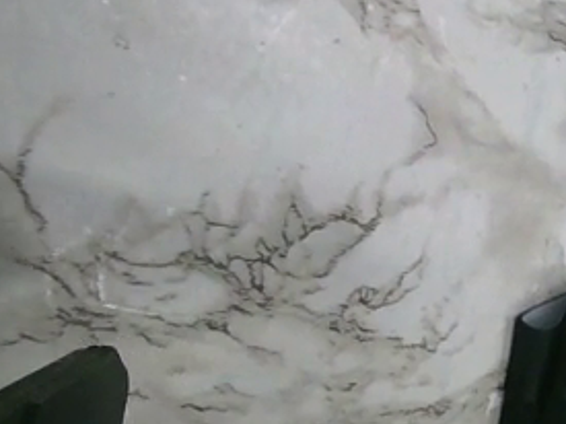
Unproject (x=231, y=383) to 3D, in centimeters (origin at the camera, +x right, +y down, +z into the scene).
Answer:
(-1.3, 4.5, 21.1)

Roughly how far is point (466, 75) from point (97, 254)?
11.0 centimetres

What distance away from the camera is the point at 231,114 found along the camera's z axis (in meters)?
0.187

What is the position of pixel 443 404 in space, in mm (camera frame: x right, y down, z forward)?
(54, 64, 263)

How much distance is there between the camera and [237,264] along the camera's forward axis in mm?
200

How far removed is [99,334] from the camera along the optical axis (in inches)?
7.31

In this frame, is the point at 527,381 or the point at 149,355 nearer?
the point at 149,355

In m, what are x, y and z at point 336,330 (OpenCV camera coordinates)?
(0.015, 0.033, 0.225)

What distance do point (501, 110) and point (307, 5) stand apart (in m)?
0.076

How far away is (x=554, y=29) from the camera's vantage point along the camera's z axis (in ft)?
0.773

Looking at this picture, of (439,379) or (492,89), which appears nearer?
(492,89)

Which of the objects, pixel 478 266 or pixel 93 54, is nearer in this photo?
pixel 93 54

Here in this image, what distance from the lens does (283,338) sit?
0.216 meters

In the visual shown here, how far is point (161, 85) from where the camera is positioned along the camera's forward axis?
0.176m

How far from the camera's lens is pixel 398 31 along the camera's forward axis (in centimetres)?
20.5

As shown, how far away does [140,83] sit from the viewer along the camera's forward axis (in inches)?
6.81

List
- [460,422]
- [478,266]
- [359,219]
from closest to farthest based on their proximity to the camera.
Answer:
[359,219]
[478,266]
[460,422]

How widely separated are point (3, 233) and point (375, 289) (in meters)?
0.103

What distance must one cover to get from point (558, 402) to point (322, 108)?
15.4 centimetres

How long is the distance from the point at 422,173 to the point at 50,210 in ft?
0.335

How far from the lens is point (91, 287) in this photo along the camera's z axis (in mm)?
181

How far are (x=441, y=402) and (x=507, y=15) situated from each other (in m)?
0.125

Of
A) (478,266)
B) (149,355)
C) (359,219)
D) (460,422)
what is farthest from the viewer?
(460,422)
